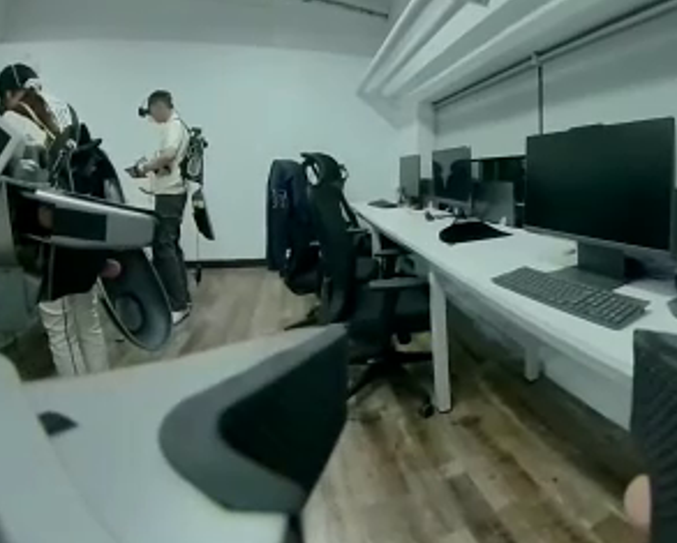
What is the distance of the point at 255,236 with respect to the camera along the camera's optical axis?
4396 millimetres

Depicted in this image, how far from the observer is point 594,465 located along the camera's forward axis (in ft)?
3.497

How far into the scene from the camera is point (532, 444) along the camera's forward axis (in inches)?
50.17

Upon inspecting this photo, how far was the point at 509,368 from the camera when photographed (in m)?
1.826

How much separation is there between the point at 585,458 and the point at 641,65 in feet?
5.383

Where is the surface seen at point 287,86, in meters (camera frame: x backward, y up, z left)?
(-4.039, 2.163, 0.742)

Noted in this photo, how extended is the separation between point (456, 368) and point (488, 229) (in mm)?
819

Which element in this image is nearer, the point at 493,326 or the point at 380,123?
the point at 493,326

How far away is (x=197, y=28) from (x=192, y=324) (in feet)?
11.146

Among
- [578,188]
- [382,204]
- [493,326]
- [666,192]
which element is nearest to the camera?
[666,192]

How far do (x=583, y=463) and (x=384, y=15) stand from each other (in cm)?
505.2

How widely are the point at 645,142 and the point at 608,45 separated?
101.8cm

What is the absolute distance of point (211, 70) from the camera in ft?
12.901

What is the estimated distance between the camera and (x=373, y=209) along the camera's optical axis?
3115 mm

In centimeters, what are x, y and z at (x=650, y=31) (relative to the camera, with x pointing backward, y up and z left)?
(-77.9, 92.1, -120.0)

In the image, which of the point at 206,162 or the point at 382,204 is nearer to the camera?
the point at 382,204

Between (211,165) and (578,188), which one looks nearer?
(578,188)

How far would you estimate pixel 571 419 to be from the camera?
4.360 ft

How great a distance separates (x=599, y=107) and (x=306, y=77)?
368.7 centimetres

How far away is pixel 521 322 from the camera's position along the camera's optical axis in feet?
2.576

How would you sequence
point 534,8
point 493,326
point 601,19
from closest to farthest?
1. point 601,19
2. point 534,8
3. point 493,326

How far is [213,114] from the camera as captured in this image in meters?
4.045

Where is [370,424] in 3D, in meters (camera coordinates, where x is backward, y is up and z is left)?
(-1.612, -0.675, -0.111)
